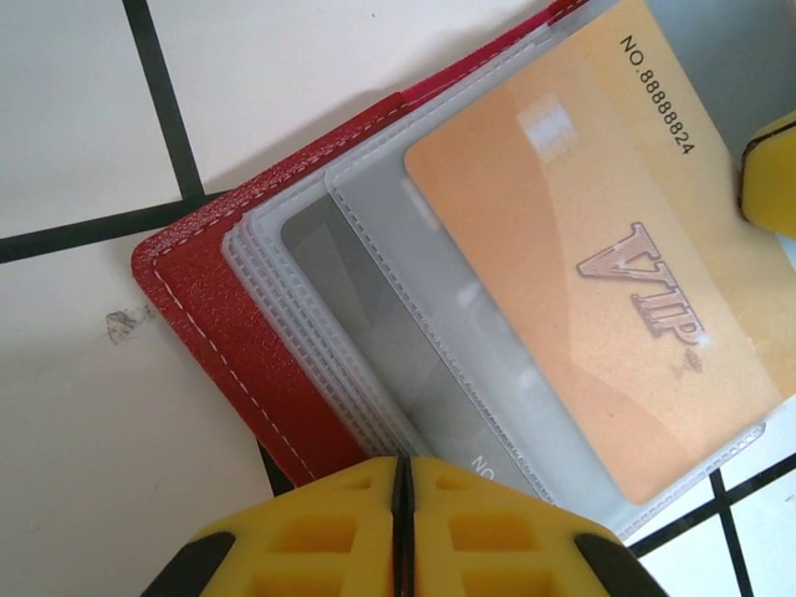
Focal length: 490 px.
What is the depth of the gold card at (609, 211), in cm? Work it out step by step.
True size ≈ 8.7 cm
Edge pixels: (517, 74), (752, 425)
Size in the image = √((752 - 517)² + (425 - 74)²) = 422 px
Depth = focal length · true size / size in the image = 490 · 8.7 / 422 = 10.1 cm
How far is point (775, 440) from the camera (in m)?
0.129
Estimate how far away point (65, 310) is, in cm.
8.2
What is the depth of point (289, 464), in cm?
8.8
